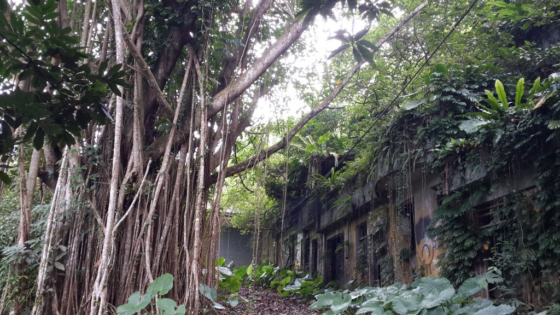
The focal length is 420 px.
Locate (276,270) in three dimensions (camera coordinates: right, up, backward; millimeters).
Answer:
(-99, -3145, -11664)

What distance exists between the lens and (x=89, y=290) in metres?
3.96

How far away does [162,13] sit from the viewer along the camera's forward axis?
5.00 meters

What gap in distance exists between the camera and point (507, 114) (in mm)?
4328

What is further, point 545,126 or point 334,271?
point 334,271

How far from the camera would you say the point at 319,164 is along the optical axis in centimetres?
963

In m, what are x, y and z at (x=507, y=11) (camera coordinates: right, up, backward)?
(2.96, 1.90, -5.44)

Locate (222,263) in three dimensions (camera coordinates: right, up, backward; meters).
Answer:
(-1.27, -2.35, -9.28)

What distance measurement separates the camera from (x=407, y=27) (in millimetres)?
7895

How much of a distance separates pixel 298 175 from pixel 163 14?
6118 mm

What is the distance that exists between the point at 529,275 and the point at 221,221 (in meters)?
3.34

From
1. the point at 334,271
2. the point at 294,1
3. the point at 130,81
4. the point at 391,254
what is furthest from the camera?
the point at 334,271

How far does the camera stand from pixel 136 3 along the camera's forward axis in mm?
4914

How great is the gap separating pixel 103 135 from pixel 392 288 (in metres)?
3.89

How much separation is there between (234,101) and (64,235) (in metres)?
2.55

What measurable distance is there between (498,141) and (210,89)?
3270 millimetres

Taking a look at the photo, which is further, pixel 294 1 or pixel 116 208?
pixel 294 1

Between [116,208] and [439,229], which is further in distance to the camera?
[439,229]

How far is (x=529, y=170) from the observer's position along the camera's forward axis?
14.4ft

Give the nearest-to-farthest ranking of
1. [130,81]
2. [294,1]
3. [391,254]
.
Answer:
1. [130,81]
2. [294,1]
3. [391,254]

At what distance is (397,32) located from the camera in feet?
26.1

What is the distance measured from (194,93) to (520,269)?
3952 mm

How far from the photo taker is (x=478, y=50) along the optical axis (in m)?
6.39
